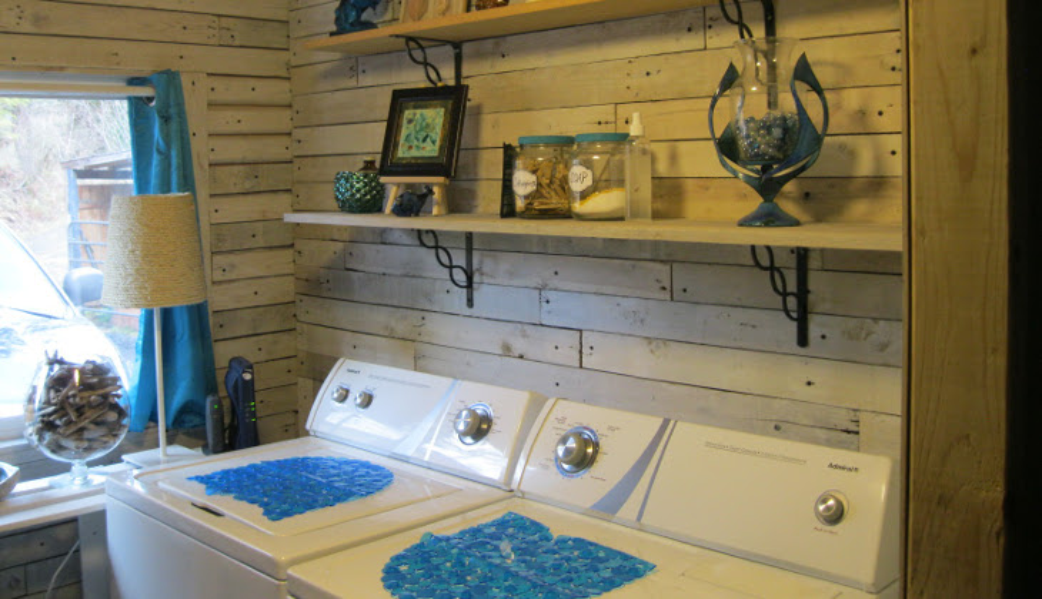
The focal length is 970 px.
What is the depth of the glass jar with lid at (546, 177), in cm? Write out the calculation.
Edges: (542, 135), (542, 219)
Actual span ≈ 16.7 cm
Span in pixels = 219 − 135 = 84 px
Depth = focal length × actual span / span in pixels = 970 × 16.7 / 84 = 192.8 cm
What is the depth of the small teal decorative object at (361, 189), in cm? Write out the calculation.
Edges: (365, 159), (365, 214)
Actual span ≈ 13.4 cm
Span in pixels = 214 − 159 = 55 px
Depth = focal length × actual span / span in pixels = 970 × 13.4 / 55 = 236.3 cm
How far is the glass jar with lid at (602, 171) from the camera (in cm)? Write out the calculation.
Edges: (598, 133), (598, 220)
Actual span ≈ 16.8 cm
Span in pixels = 220 − 133 = 87 px
Depth = focal length × actual span / span in pixels = 970 × 16.8 / 87 = 187.3 cm
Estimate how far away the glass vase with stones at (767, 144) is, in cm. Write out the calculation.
Edges: (767, 39), (767, 227)
Actual span ≈ 30.5 cm
Span in pixels = 227 − 39 = 188 px
Depth = focal length × actual span / span in pixels = 970 × 30.5 / 188 = 157.4 cm
